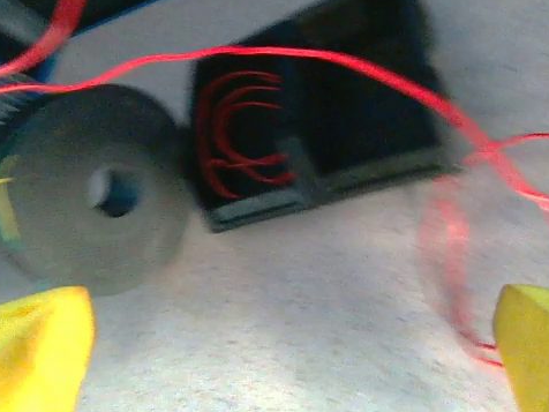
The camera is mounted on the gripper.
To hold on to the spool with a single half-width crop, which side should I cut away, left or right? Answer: right
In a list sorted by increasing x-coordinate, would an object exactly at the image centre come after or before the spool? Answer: after
